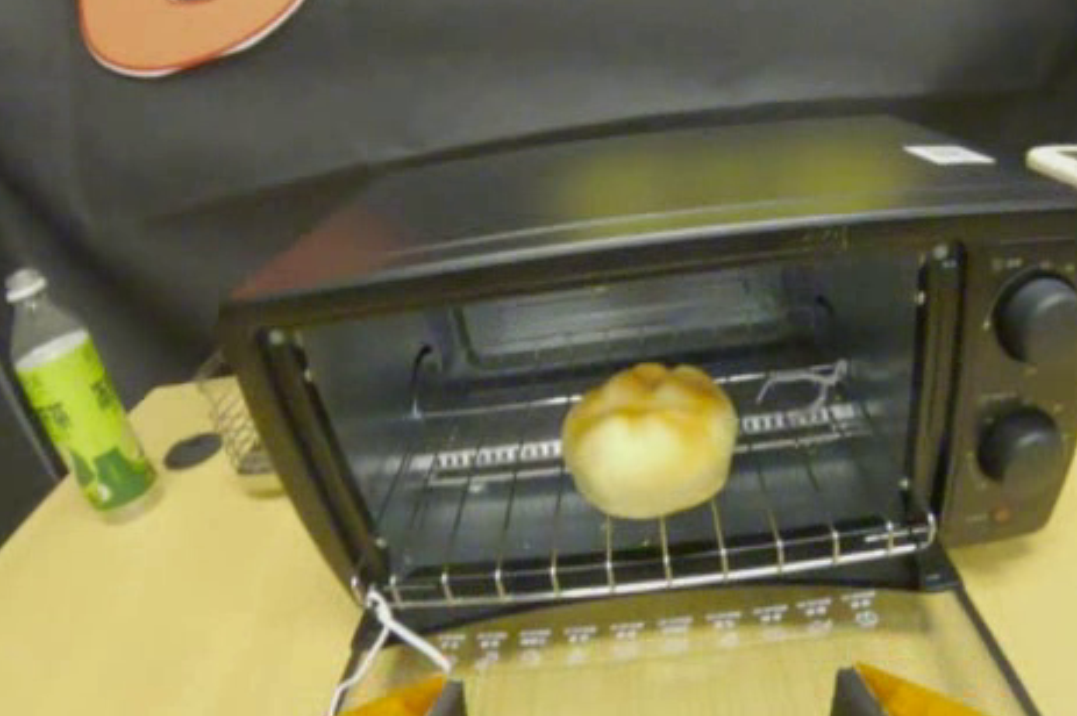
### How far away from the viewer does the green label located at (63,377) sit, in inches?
15.1 inches.

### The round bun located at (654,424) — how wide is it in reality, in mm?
67 millimeters.

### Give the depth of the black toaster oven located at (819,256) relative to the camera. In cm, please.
24.3 centimeters.

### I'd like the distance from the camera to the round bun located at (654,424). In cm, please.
27.3 centimeters.

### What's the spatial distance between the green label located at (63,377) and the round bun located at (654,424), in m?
0.395 meters.

